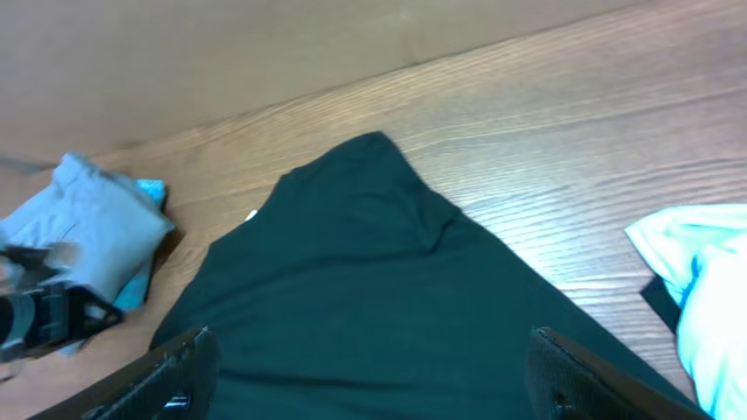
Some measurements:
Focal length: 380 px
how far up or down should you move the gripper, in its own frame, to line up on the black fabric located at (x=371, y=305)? Move 10.3 in down.
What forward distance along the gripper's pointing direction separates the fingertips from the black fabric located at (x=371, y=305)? 13.4 in along the approach axis.
